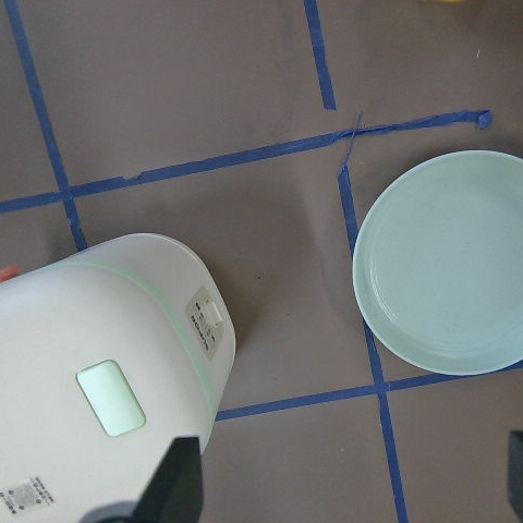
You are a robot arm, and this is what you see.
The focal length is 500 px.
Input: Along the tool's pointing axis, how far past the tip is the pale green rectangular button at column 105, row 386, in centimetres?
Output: 12.7 cm.
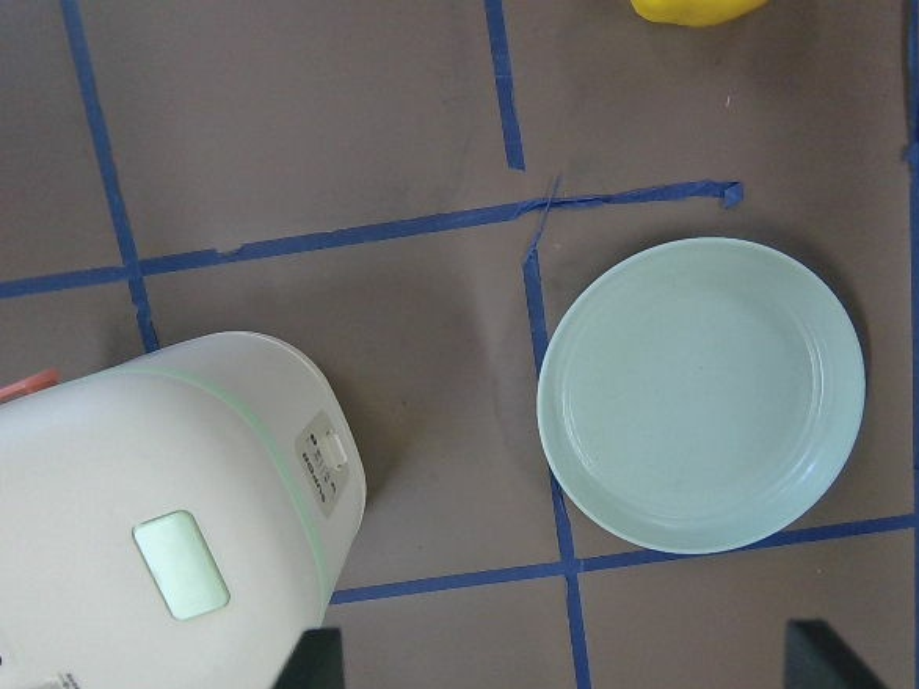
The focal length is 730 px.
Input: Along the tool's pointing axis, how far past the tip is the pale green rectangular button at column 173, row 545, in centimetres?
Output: 13.1 cm.
